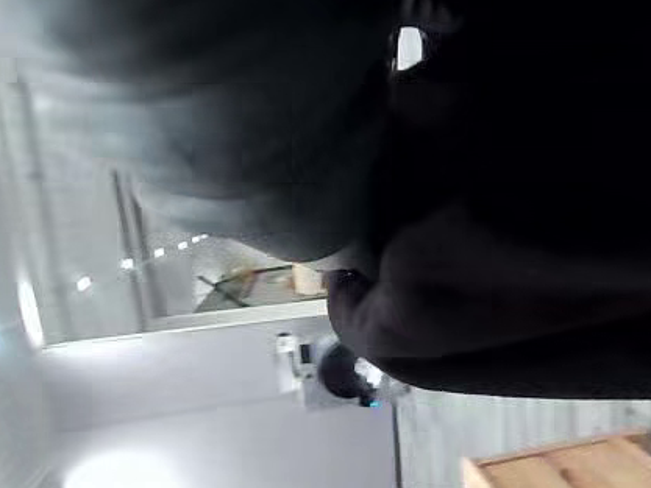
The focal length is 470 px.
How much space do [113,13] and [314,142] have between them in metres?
0.039

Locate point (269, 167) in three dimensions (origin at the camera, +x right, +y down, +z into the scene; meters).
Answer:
(-0.011, -0.015, 0.098)

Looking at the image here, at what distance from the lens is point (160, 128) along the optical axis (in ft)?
0.313

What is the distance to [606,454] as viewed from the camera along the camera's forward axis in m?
0.927

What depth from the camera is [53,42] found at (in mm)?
79

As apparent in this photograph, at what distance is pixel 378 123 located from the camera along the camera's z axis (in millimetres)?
98

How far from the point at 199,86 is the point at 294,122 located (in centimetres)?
1.7

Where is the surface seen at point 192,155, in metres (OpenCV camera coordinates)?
(-0.026, -0.017, 0.098)

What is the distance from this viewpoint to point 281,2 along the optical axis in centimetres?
9.1

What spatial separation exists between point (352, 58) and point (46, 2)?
45mm

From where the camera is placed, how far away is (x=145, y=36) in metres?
0.077

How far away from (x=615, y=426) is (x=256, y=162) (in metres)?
1.336

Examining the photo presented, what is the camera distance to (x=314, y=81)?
0.280 feet

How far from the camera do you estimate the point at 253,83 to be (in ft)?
0.283

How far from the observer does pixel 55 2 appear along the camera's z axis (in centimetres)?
7.3

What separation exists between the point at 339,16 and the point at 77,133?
0.063 meters

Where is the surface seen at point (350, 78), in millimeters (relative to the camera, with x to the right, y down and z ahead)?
(5, -29, 85)
